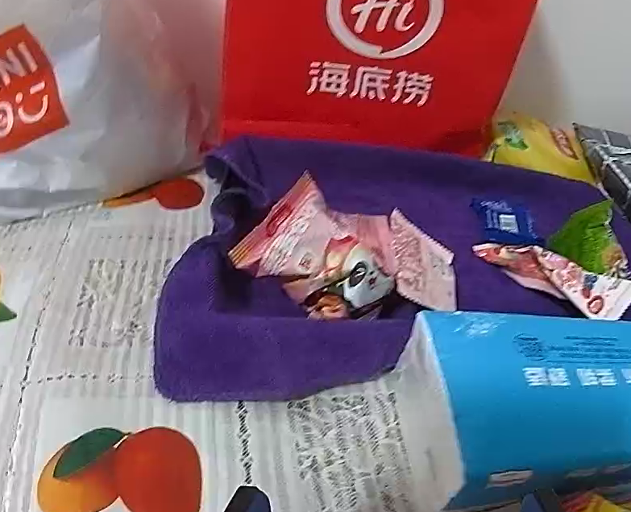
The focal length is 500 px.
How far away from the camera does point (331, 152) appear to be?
0.398 m

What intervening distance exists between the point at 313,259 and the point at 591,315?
172 millimetres

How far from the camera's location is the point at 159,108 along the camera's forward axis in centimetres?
35.8

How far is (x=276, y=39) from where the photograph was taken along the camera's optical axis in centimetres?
34.9

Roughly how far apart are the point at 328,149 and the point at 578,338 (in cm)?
25.1

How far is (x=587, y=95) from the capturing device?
521 mm

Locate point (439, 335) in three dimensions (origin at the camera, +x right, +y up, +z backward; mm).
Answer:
(54, -34, -208)

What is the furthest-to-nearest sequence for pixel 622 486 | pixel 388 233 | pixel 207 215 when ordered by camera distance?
pixel 207 215 > pixel 388 233 > pixel 622 486

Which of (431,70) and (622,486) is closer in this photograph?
(622,486)

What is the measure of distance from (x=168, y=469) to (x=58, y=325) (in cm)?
12.2

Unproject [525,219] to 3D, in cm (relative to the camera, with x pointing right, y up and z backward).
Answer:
(16.6, 3.5, -37.4)

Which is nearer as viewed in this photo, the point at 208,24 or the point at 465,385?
the point at 465,385

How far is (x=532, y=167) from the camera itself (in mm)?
432

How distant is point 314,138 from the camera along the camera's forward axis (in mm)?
402

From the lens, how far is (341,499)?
0.662ft

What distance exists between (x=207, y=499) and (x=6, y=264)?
0.233m

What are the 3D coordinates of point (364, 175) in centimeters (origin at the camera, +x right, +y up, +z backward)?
(3.9, 6.7, -40.5)

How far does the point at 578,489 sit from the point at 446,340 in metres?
0.090

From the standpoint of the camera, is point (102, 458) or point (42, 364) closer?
point (102, 458)

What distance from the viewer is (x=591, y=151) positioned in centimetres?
43.9

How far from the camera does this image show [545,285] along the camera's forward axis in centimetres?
31.3

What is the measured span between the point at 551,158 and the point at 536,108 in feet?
0.387

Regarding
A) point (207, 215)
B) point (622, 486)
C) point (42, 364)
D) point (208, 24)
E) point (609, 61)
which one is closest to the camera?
point (622, 486)
